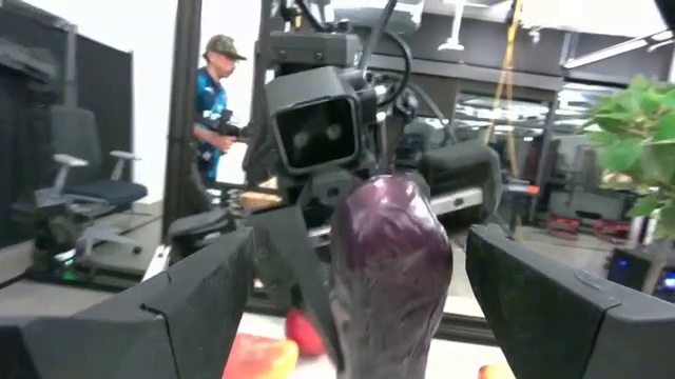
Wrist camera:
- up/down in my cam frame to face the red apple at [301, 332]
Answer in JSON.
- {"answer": "down"}
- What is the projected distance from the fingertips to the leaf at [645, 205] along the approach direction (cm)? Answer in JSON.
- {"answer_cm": 23.6}
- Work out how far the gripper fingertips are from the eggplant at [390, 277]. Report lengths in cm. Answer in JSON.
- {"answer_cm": 1.6}
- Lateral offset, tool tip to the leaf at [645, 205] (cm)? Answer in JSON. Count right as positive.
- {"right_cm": 31.9}
